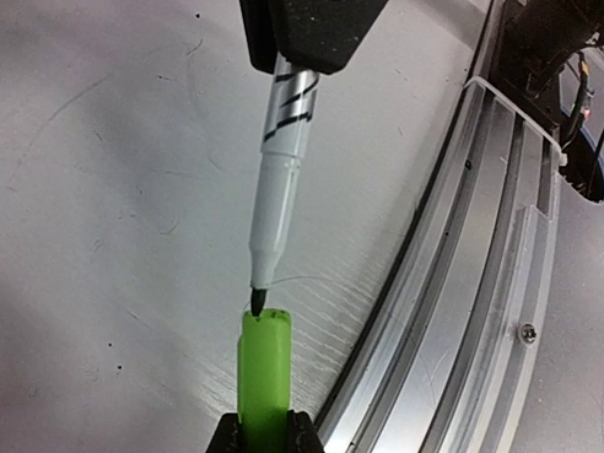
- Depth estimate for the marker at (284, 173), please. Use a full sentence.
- Measured from the camera, the marker at (284, 173) is 0.09 metres away.
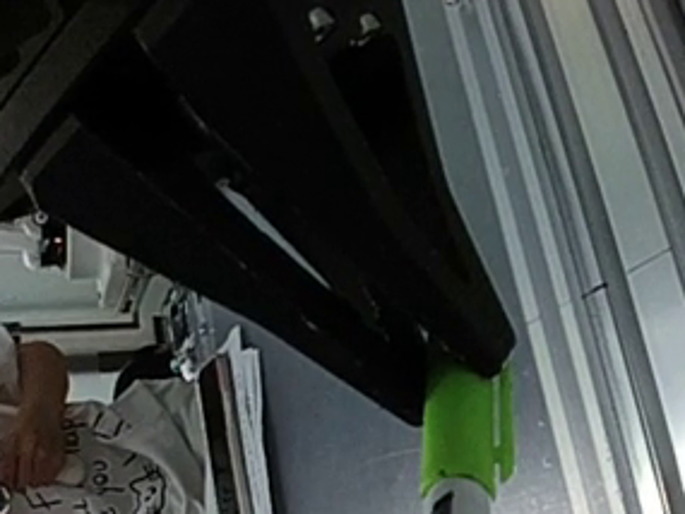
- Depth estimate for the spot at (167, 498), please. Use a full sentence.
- Measured from the camera, the spot at (167, 498) is 0.92 metres away.
